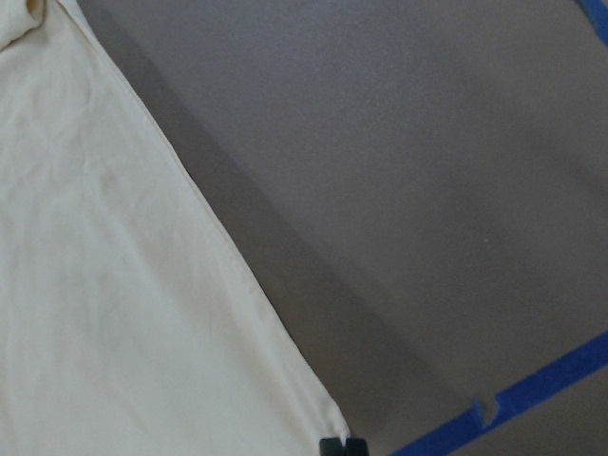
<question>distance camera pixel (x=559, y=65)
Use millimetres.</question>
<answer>180</answer>
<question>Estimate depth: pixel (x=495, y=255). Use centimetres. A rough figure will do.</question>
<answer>18</answer>
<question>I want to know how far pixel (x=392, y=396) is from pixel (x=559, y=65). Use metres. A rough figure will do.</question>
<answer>0.15</answer>
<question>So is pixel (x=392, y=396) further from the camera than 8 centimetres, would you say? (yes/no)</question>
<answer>Yes.</answer>
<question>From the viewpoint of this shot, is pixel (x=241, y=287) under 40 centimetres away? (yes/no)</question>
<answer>Yes.</answer>
